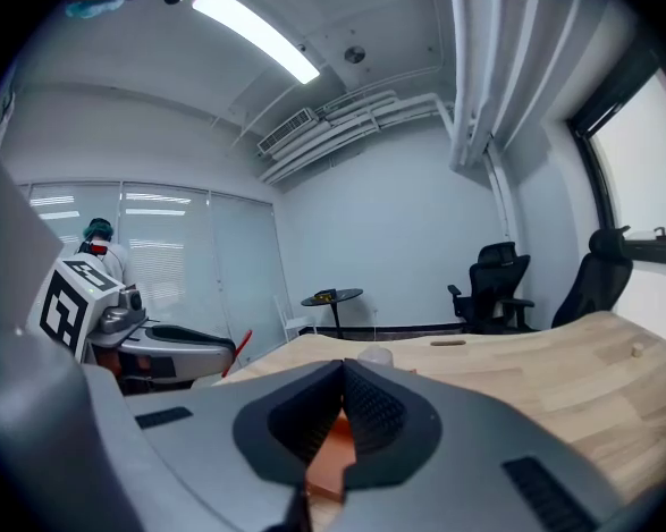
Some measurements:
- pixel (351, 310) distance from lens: 2.48 m.
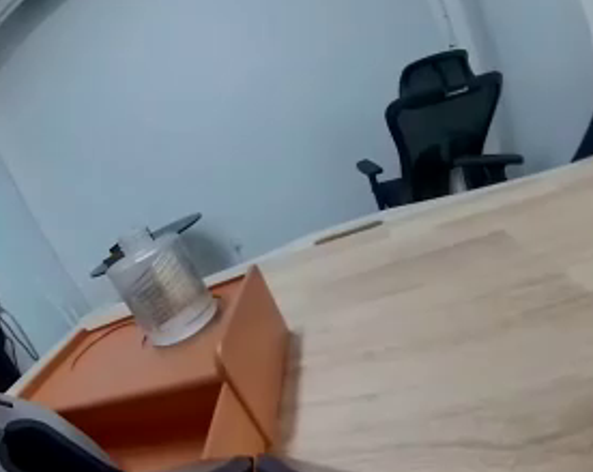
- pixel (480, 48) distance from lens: 1.50 m.
